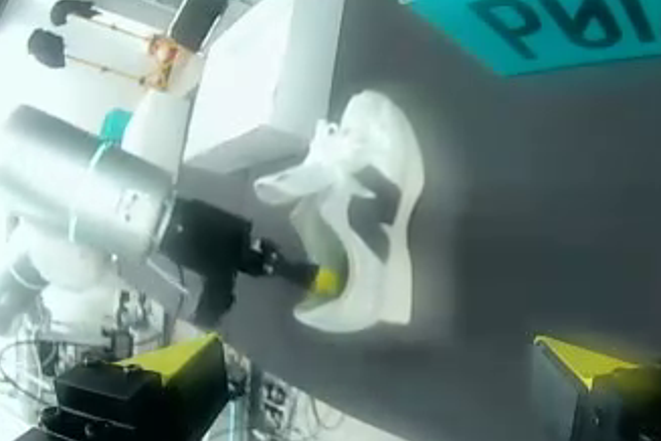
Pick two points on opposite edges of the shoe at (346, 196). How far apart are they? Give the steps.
True span ≈ 24.2 cm
Opposite edges: (322, 122), (387, 322)
Span in the image = √((387 - 322)² + (322 - 122)²) = 210 px
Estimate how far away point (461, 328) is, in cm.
41.1
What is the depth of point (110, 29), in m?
3.766
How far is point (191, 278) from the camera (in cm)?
37.1
